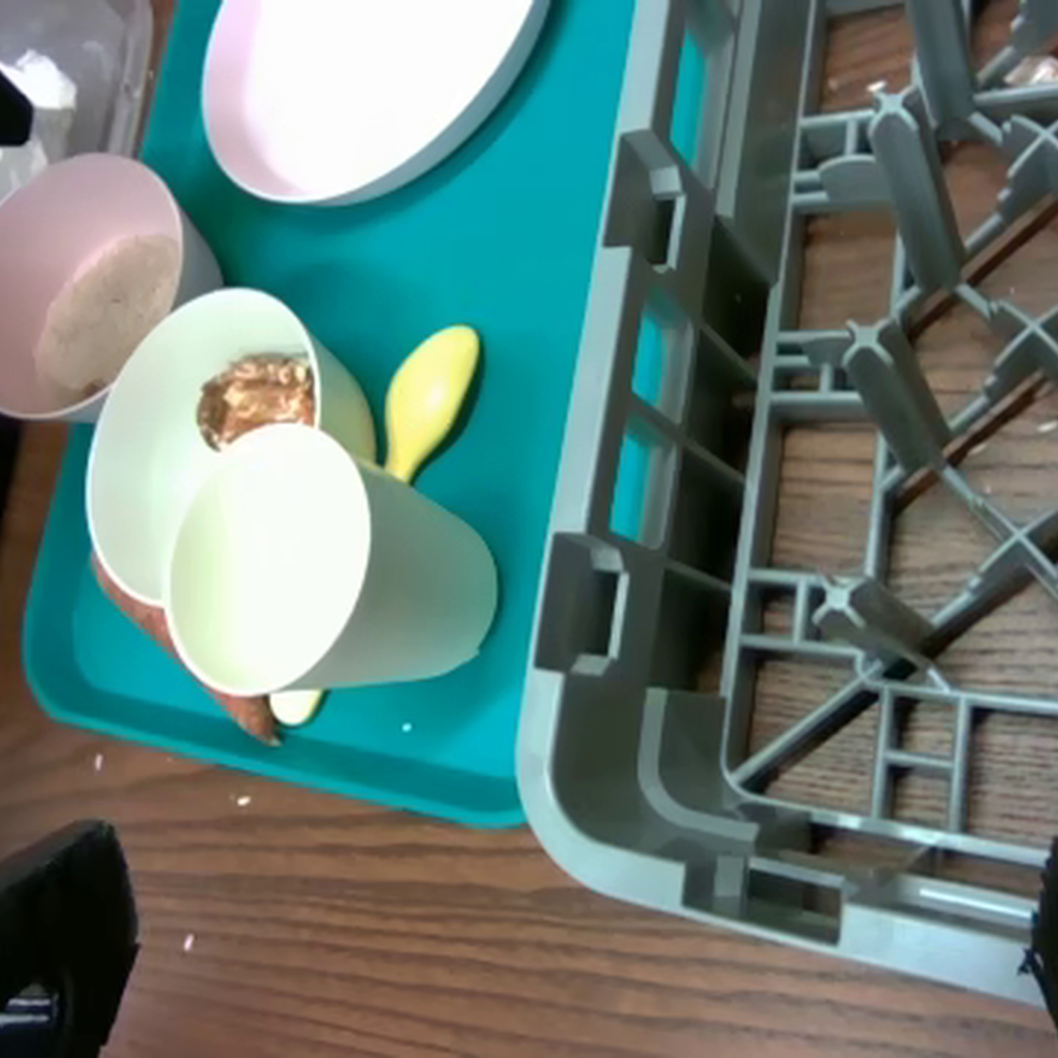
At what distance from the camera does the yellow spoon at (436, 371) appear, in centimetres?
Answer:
34.6 centimetres.
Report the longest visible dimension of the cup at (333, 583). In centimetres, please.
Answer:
9.9 centimetres.
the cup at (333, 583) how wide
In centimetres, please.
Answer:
6.8 centimetres.
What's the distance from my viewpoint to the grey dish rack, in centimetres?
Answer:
29.2 centimetres.
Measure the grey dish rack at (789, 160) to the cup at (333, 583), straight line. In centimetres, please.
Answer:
18.6 centimetres.
